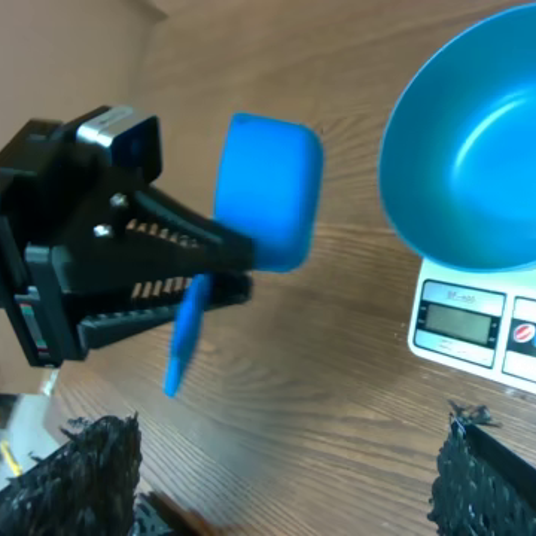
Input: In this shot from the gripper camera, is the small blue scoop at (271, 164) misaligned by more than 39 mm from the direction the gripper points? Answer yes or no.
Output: no
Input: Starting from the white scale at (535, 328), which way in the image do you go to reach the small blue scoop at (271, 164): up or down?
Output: up
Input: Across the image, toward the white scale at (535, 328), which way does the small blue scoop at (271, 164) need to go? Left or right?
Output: right
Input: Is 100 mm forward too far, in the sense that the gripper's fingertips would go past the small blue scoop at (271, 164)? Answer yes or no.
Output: no
